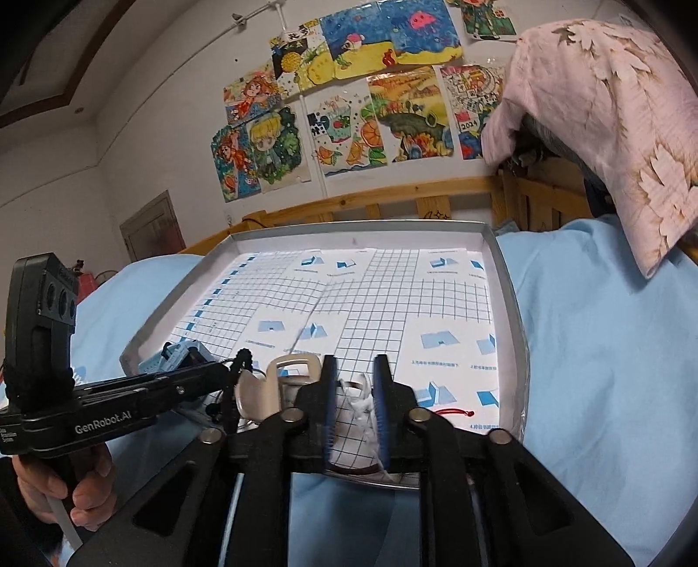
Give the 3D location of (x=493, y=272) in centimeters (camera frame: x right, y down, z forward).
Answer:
(12.4, -1.9, 21.1)

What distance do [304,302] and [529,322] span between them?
0.635ft

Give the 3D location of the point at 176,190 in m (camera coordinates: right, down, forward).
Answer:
(-1.033, -0.613, 1.250)

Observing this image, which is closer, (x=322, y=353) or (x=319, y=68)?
(x=322, y=353)

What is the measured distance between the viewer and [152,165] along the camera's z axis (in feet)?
3.985

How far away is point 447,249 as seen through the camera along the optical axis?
273 millimetres

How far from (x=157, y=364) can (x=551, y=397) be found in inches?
12.42

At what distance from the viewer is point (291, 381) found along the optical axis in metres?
0.168

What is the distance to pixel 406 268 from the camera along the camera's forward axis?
0.855 feet

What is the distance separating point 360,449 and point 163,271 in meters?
0.405

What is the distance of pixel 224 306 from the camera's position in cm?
27.2

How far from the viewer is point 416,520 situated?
3.46 inches

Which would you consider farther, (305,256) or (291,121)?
(291,121)

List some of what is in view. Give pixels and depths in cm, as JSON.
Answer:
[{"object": "white cloth", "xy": [360, 405], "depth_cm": 14.4}]

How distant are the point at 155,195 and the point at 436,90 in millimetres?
1689

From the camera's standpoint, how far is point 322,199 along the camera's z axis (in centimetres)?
101.4

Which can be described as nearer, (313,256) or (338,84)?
(313,256)

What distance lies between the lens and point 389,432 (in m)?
0.072
